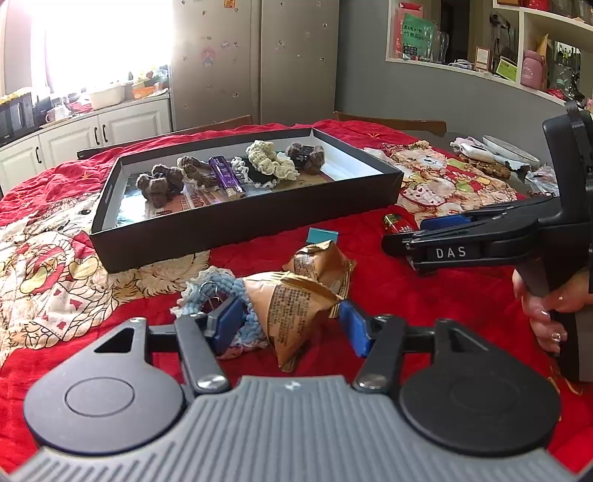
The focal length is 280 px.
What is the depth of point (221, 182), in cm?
30.0
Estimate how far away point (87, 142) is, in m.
1.267
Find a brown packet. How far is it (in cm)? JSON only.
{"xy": [289, 301], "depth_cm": 14.0}
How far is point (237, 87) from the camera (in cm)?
122.5
